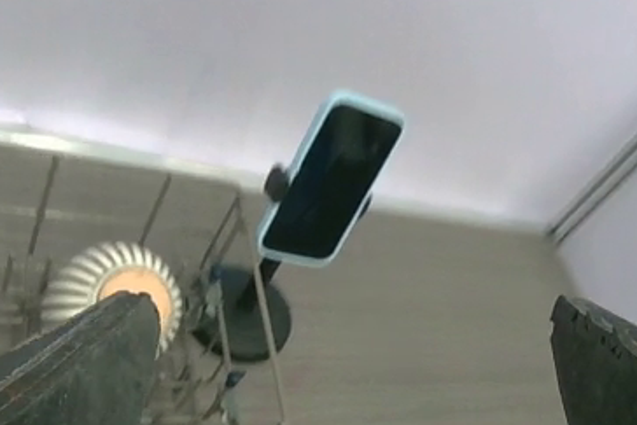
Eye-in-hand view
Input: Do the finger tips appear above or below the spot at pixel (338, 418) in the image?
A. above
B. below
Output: A
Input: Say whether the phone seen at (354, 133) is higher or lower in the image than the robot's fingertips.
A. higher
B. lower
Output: A
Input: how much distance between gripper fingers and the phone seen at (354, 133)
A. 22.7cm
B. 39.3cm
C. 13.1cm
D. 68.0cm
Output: B
